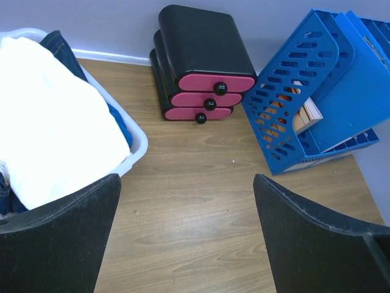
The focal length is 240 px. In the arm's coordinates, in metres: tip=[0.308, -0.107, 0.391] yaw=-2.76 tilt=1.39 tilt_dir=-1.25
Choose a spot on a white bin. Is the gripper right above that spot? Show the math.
White bin: at (138, 146)
Where the gripper would land: (126, 248)
Error right in the picture ~ -0.010 m (measured parallel to the ground, though from here the point appears right of the landing spot)
Error up in the picture ~ 0.165 m
Picture right, in the arm's axes = (cos(yaw), sin(yaw)) = (cos(-2.76), sin(-2.76)) = (-0.928, -0.372)
Picture up, in the arm's axes = (-sin(yaw), cos(yaw)) = (0.372, -0.928)
Move = error right * picture right + error up * picture up = -0.010 * (-0.928, -0.372) + 0.165 * (0.372, -0.928) = (0.071, -0.149) m
New position = tip + move = (0.308, -0.107) + (0.071, -0.149) = (0.379, -0.256) m
Distance to move = sqrt(0.071**2 + (-0.149)**2) = 0.165 m
Lined up (within 0.02 m)? 0.165 >= 0.02, so no
